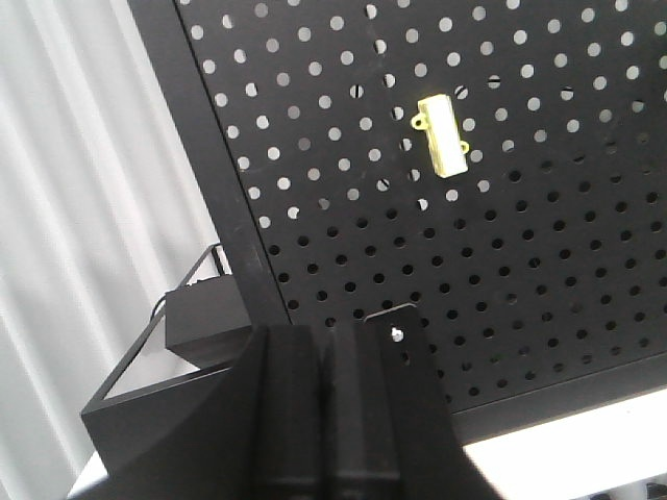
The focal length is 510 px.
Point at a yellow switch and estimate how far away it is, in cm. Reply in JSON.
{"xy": [436, 119], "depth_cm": 23.6}
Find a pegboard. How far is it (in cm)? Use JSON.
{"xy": [526, 257], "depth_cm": 27.1}
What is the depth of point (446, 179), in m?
0.260
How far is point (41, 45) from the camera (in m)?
0.881
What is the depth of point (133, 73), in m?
0.918
